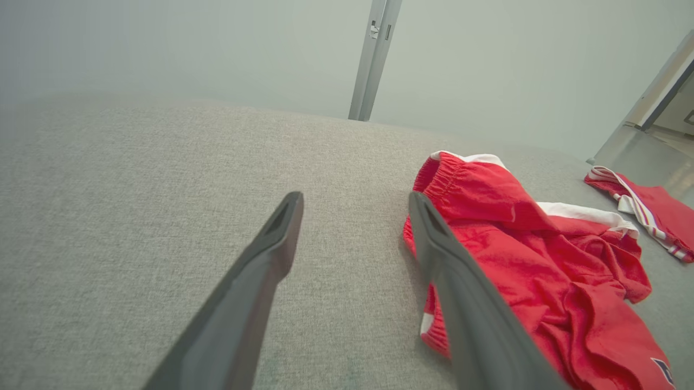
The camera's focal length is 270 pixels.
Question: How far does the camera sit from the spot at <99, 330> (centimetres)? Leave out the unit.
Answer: 13.5

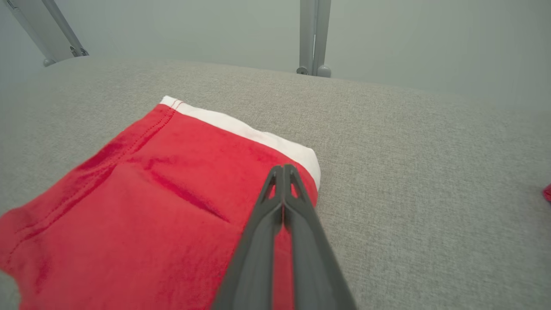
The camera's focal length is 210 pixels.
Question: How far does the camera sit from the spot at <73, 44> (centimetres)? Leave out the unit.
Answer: 81.1

